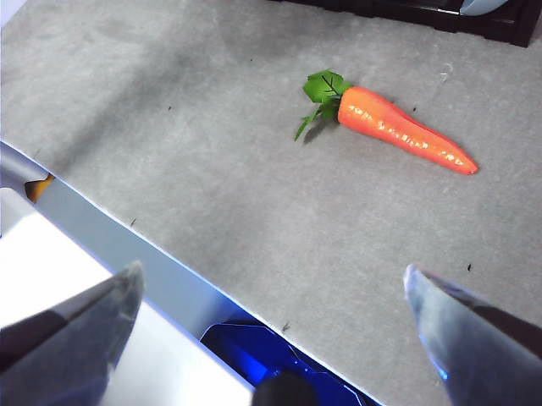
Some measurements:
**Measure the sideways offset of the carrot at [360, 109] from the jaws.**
It comes to 80 millimeters right.

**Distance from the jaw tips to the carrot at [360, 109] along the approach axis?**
Approximately 258 millimeters.

